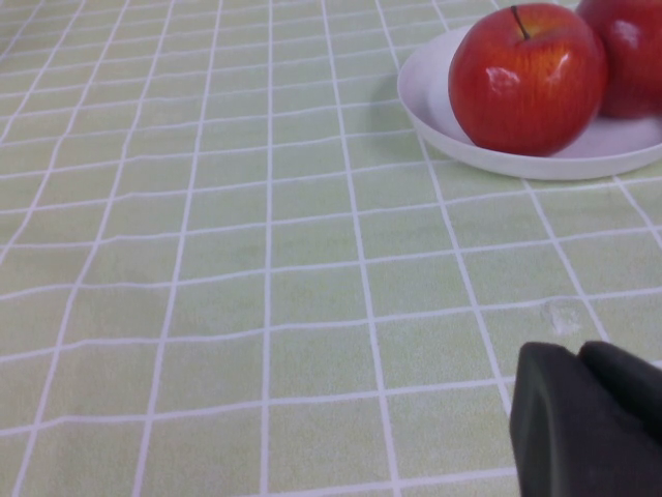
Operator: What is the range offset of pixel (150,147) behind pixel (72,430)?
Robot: 15.9 centimetres.
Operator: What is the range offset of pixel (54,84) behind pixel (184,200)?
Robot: 13.9 centimetres.
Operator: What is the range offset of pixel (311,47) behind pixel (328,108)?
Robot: 7.3 centimetres.
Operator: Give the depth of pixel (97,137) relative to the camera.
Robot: 44.3 centimetres.
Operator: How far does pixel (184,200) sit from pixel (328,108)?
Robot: 12.5 centimetres.
